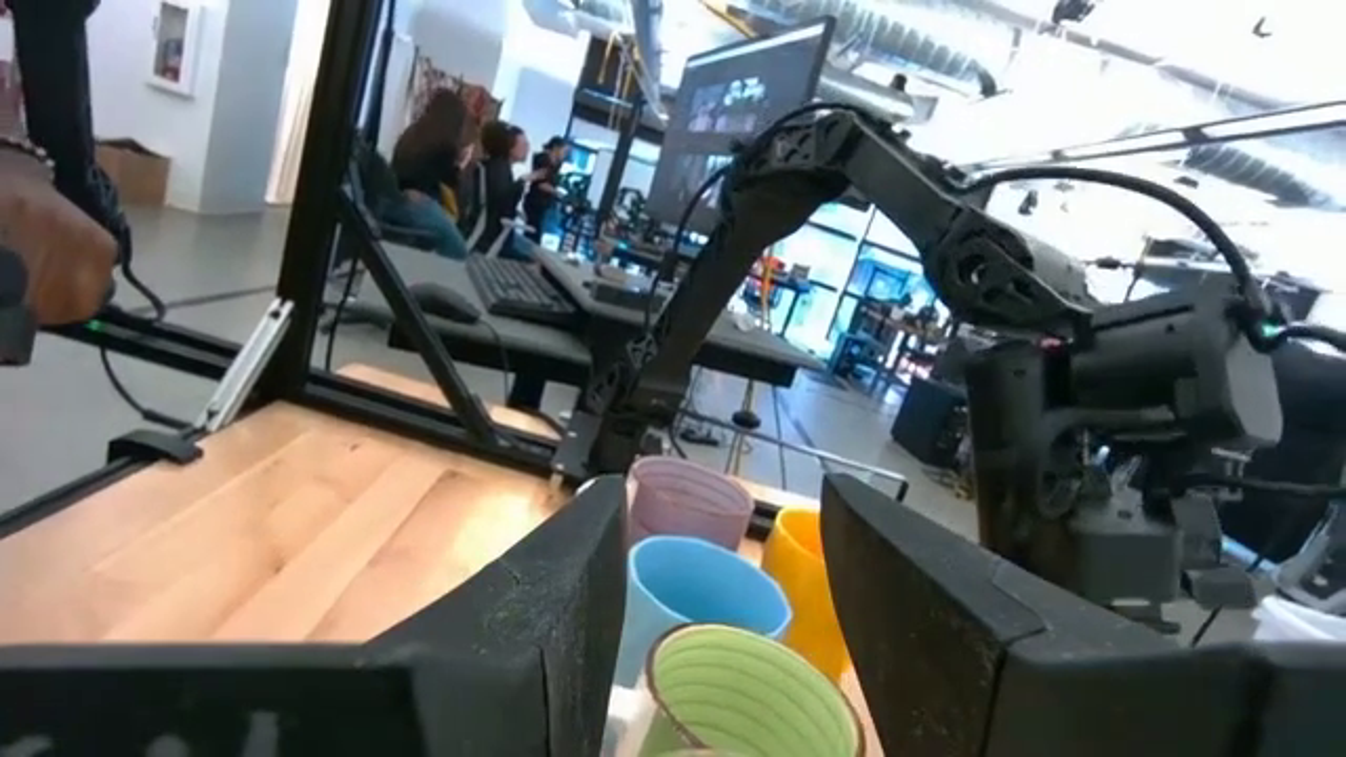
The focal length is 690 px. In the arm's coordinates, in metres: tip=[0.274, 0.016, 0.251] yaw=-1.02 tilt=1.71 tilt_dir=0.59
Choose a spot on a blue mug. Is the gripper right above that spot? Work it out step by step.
Blue mug: at (695, 585)
Spot straight below the gripper: below the image
Gap right in the image ≈ 0.055 m
Gap up in the image ≈ 0.246 m
Image right, in the arm's axes = (cos(yaw), sin(yaw)) = (cos(-1.02), sin(-1.02)) = (0.523, -0.852)
Image up, in the arm's axes = (-sin(yaw), cos(yaw)) = (0.852, 0.523)
Move = gap right × image right + gap up × image up = 0.055 × (0.523, -0.852) + 0.246 × (0.852, 0.523) = (0.238, 0.082) m
Goal = tip + move = (0.274, 0.016) + (0.238, 0.082) = (0.512, 0.098) m
Distance to move = √(0.238² + 0.082²) = 0.252 m
Lined up (within 0.02 m)? 0.252 ≥ 0.02, so no
